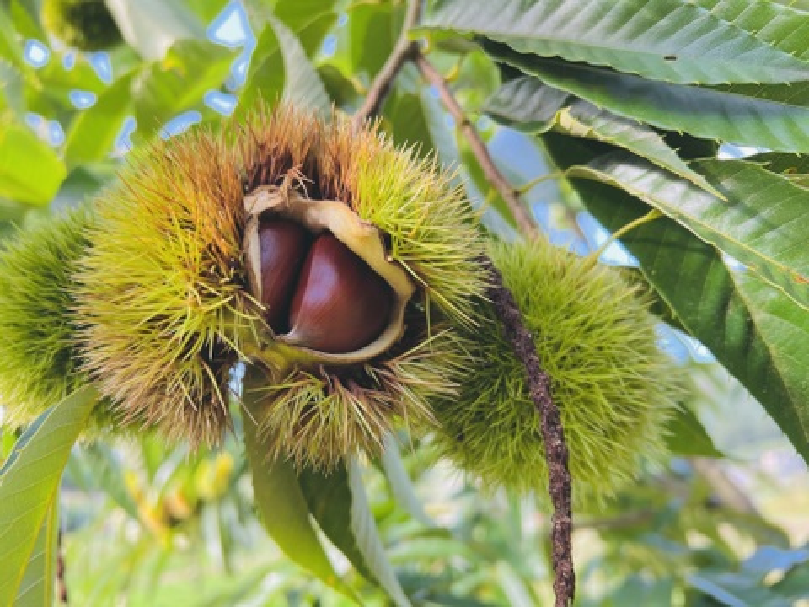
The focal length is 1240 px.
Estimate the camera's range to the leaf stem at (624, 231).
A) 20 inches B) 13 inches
B)
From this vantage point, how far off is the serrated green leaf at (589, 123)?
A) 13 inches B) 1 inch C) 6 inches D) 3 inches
A)
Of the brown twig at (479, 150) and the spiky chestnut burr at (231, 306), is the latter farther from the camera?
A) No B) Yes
A)
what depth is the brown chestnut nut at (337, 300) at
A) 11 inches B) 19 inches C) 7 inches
A)
